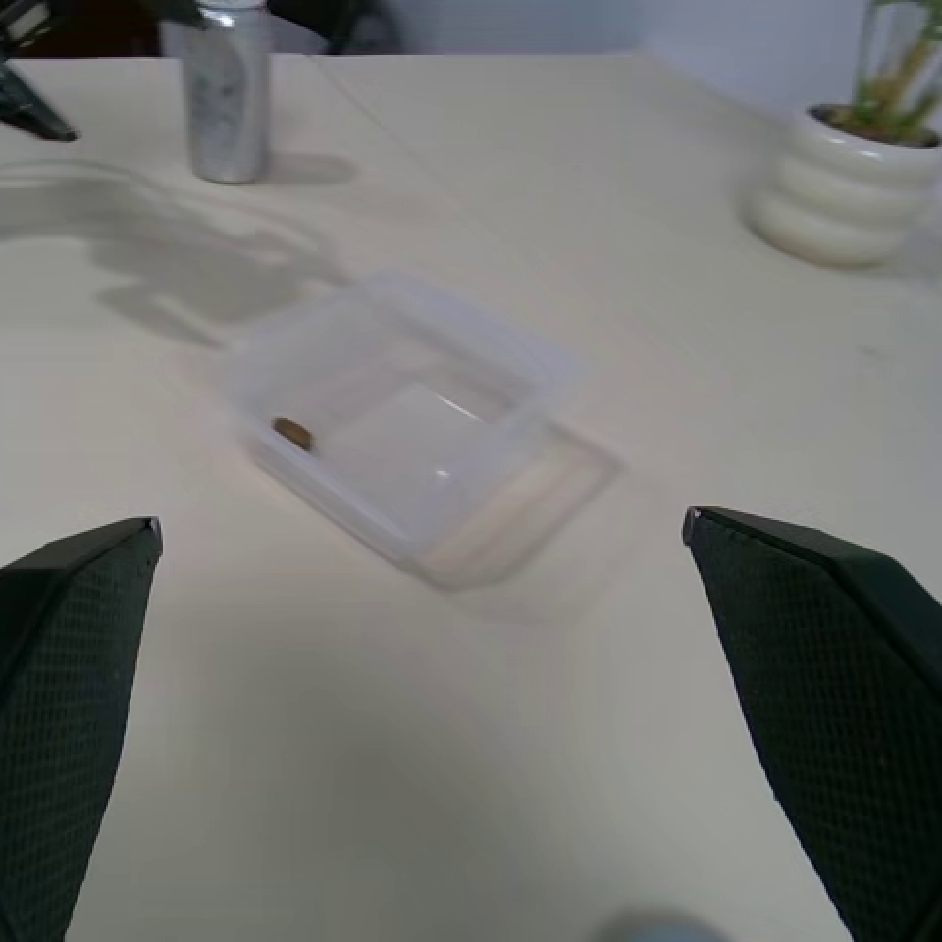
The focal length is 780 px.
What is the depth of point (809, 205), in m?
0.516
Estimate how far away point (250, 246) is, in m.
0.448
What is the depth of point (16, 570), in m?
0.076
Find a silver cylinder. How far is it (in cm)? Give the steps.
Pixel: (230, 50)
Opposite edges: (187, 92), (269, 92)
Apparent size = 269 - 187 = 82 px
Real size ≈ 5.0 cm
Depth = focal length × real size / apparent size = 780 × 5.0 / 82 = 47.6 cm
